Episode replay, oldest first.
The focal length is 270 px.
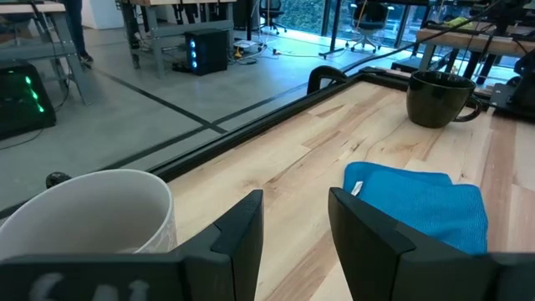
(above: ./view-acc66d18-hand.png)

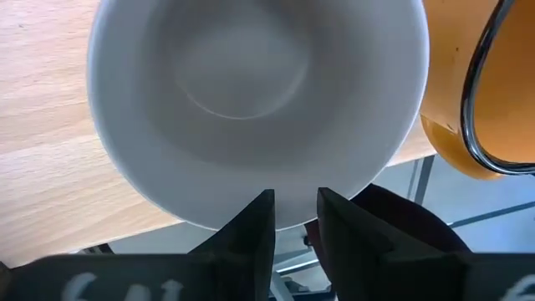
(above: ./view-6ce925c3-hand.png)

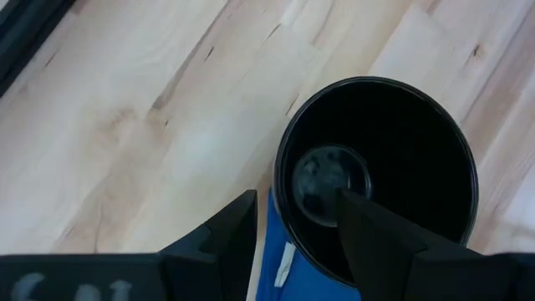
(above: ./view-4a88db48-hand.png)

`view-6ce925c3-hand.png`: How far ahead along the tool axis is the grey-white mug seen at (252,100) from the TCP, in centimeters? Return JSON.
{"value_cm": 6.2}
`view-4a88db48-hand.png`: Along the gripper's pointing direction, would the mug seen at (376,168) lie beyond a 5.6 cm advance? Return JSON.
{"value": true}
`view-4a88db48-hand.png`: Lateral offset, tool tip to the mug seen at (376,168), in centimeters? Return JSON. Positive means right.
{"right_cm": 7.2}
